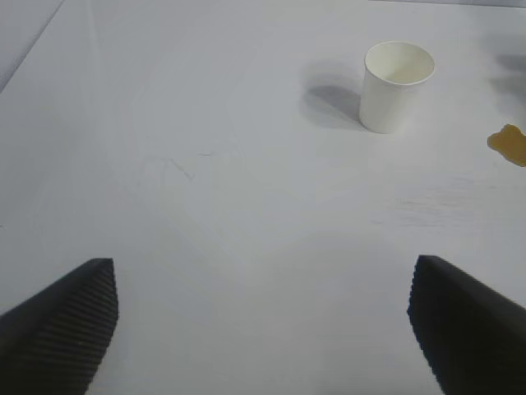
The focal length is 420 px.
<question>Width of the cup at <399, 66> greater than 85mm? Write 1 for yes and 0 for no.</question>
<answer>0</answer>
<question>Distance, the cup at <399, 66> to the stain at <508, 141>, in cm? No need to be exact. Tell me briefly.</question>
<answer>From the cup at <399, 66> to the stain at <508, 141> it is 15cm.</answer>
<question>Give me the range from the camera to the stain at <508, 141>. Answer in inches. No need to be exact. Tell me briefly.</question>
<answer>From the lens, the stain at <508, 141> is about 20in away.</answer>
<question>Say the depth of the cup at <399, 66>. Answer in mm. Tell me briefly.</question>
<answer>The distance from the camera to the cup at <399, 66> is 499mm.</answer>
